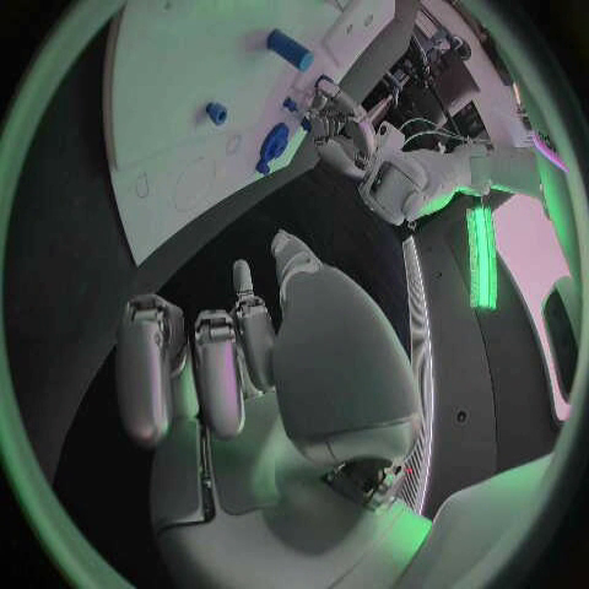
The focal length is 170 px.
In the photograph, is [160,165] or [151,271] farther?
[151,271]

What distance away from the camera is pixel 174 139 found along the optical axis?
0.086m

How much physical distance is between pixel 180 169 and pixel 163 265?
144 mm

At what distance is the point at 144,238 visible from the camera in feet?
0.448

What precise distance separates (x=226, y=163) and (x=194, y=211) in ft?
0.224

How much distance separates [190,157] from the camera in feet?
0.413

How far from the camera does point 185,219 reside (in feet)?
0.619

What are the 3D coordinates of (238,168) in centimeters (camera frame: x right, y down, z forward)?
(-7.8, -15.5, 21.8)

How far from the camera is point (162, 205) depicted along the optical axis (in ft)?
0.442

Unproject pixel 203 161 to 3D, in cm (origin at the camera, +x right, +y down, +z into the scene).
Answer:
(-9.6, -11.9, 14.5)

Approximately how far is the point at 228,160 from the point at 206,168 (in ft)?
0.124

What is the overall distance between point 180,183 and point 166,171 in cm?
2.8

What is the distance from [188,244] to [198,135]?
0.186 metres

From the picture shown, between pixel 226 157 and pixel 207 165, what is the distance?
30mm

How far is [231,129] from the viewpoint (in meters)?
0.143

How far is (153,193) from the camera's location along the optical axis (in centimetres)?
11.3

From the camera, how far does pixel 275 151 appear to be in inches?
9.32

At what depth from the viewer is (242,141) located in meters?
0.177

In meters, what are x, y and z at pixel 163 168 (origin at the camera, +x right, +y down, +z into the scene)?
(-0.113, -0.091, 0.106)
